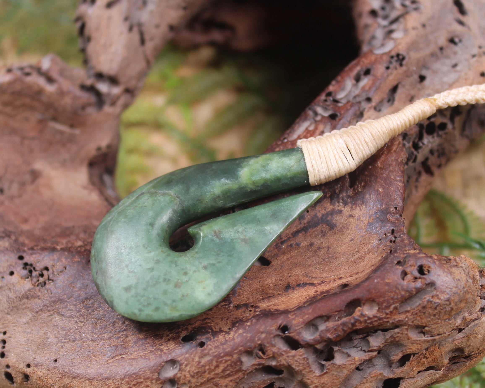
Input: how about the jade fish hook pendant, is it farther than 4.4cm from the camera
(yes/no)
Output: yes
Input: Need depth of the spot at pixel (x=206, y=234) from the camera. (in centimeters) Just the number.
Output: 10.9
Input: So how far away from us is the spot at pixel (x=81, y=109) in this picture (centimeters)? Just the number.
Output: 13.9
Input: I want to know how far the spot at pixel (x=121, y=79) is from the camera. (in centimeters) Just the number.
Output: 14.1
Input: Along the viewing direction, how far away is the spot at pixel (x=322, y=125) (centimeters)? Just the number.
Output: 12.4
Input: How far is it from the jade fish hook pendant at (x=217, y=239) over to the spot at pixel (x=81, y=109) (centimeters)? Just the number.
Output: 5.3
